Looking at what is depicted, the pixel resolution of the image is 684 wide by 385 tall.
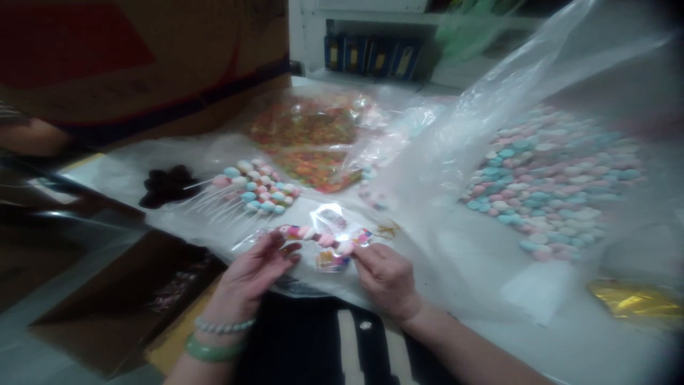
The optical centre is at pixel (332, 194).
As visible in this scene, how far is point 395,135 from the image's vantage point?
0.446 metres

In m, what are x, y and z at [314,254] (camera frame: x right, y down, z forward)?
(-0.036, 0.163, 0.348)

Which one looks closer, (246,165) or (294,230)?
(294,230)

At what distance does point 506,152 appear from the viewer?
0.392m

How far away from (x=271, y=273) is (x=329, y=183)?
0.276 m

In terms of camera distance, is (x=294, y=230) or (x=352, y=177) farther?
(x=352, y=177)

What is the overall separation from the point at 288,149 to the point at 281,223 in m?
0.314

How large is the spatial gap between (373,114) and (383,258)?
52.1cm

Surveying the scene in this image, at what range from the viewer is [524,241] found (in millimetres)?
373

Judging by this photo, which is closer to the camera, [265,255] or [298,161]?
[265,255]

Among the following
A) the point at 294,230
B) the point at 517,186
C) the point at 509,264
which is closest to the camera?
the point at 294,230

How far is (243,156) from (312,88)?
0.565 meters

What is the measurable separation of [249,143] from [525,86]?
1.874 ft

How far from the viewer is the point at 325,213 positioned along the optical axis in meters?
0.404

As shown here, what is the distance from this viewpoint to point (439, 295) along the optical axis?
308mm

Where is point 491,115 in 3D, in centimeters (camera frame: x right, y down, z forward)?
(17.5, -11.6, 18.6)

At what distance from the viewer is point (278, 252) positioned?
30.8 centimetres

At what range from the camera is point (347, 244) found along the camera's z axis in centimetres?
27.6

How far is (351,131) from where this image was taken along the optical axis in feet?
1.831

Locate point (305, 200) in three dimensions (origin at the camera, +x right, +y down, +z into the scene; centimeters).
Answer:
(-6.7, 2.1, 43.4)

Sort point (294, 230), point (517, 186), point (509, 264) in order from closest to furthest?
point (294, 230) < point (509, 264) < point (517, 186)

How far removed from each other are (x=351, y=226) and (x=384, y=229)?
0.075 meters

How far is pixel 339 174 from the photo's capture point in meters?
0.436
